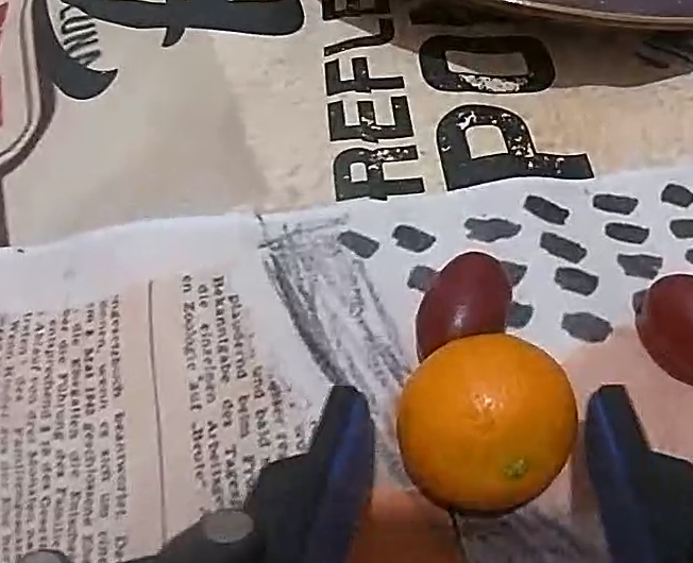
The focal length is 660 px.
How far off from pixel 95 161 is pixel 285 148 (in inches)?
2.25

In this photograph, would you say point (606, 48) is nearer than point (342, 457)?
No

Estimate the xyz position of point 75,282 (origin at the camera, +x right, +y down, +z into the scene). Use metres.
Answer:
(-0.071, 0.001, 0.160)

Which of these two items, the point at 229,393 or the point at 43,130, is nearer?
the point at 229,393

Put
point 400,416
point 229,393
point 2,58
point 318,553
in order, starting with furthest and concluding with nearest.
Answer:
point 2,58
point 229,393
point 400,416
point 318,553

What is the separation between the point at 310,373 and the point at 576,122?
0.331ft

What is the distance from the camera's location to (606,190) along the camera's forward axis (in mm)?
161

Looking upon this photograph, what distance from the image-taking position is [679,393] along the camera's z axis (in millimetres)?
130

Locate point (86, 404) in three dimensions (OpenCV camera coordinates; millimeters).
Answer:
(-62, 29, 145)

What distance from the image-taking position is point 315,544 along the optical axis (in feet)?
0.273

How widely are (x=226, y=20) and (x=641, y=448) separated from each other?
0.175m

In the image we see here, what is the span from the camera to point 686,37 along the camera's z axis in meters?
0.187

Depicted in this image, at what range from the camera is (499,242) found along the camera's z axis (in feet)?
0.507

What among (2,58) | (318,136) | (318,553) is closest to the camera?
(318,553)

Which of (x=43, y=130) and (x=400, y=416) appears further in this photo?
(x=43, y=130)

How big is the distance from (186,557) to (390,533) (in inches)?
2.23

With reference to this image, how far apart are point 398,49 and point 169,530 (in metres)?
0.147

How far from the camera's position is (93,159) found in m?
0.178

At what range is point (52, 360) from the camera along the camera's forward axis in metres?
0.150

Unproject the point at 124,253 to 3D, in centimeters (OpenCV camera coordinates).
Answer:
(-5.8, -0.6, 16.2)

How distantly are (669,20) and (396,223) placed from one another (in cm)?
9.4

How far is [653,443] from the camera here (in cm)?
12.6

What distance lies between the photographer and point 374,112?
17.9cm
